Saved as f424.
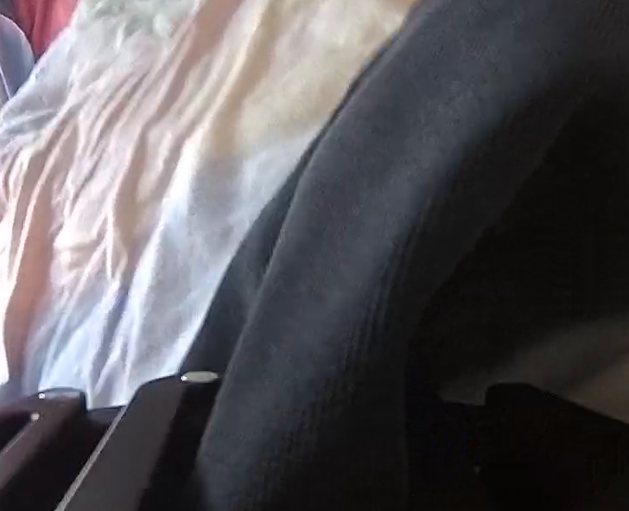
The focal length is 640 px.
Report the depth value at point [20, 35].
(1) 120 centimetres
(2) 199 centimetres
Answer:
1
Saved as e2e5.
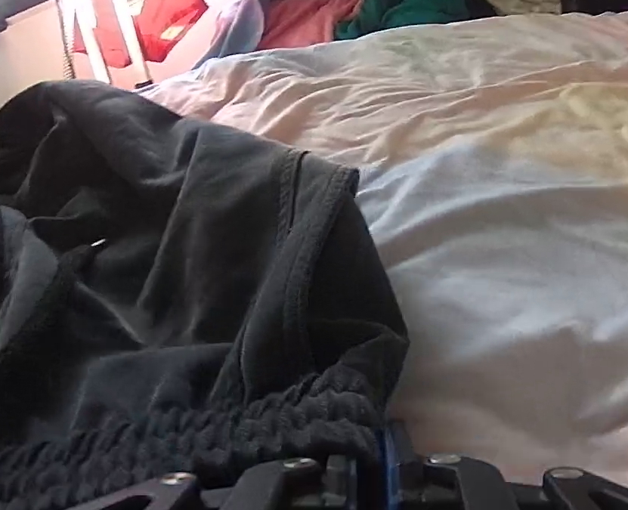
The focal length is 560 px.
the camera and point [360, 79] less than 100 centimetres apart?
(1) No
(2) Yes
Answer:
2
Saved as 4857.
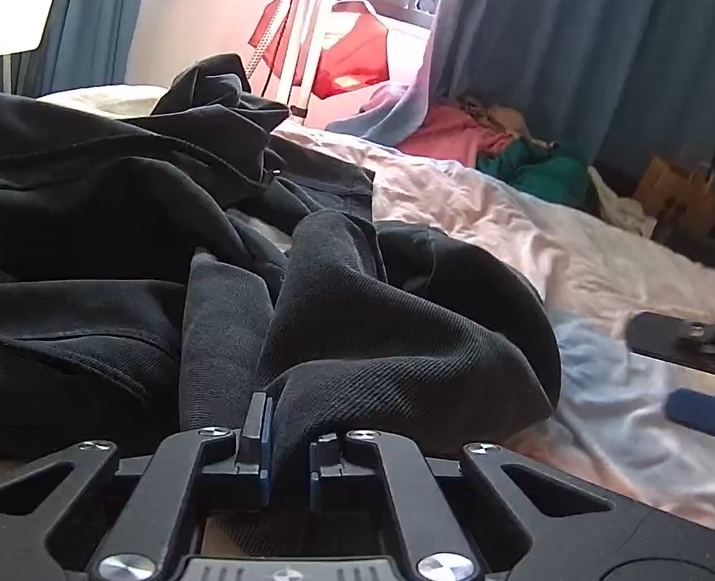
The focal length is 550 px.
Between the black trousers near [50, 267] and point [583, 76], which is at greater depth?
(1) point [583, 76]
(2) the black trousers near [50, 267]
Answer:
1
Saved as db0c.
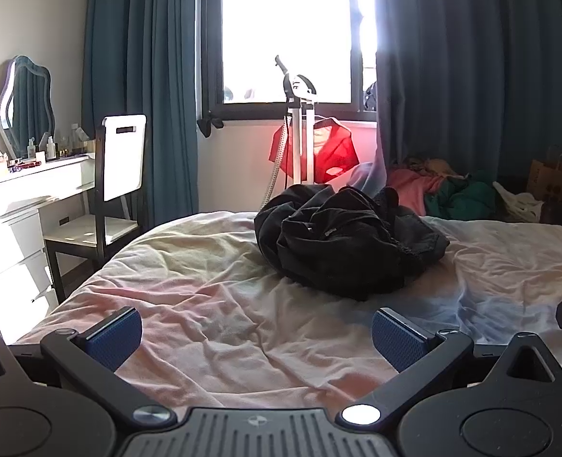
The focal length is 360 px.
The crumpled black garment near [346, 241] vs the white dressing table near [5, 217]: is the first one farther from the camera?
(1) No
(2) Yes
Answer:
1
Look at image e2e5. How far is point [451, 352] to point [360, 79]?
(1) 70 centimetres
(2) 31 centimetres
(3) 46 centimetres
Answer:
3
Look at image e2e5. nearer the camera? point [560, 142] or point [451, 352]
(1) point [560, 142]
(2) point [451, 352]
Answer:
2
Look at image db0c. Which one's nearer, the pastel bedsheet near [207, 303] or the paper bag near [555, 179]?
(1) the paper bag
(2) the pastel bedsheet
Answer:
2
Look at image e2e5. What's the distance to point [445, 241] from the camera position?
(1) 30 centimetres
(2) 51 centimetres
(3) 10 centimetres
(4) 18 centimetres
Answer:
1
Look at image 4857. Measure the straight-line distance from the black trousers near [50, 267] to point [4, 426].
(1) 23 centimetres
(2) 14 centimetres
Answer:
2
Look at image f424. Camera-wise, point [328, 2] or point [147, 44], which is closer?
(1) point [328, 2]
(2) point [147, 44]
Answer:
1
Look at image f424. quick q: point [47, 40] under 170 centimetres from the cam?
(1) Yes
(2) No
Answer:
1
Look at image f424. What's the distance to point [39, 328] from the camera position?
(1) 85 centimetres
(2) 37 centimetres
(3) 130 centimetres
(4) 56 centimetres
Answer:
2
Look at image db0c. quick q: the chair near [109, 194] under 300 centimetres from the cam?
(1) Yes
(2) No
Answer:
1
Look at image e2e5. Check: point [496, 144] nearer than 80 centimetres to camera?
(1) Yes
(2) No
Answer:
1
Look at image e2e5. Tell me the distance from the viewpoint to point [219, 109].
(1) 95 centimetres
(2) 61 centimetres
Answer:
2
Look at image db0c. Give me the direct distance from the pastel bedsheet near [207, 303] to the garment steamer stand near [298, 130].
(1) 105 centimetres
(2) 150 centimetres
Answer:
1
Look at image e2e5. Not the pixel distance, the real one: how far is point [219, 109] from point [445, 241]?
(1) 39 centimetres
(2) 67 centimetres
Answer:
1
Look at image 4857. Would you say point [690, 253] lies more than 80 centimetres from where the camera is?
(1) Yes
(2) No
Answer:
1
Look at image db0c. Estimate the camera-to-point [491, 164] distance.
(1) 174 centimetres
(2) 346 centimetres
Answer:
1
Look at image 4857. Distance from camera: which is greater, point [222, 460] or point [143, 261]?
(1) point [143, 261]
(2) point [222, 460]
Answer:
1
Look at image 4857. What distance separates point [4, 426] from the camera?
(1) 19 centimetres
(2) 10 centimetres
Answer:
1
